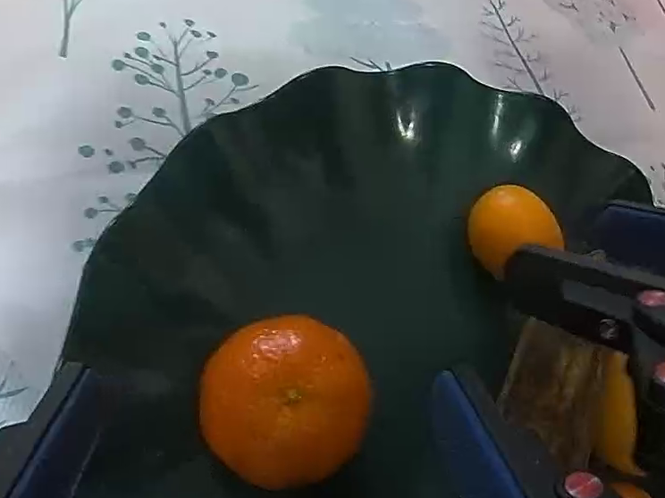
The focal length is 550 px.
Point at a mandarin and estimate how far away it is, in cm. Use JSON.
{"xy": [283, 401], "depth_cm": 12.8}
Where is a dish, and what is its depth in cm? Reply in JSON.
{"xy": [353, 162], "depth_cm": 18.3}
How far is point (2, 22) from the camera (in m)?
0.209
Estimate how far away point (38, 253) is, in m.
0.174
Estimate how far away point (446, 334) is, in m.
0.173
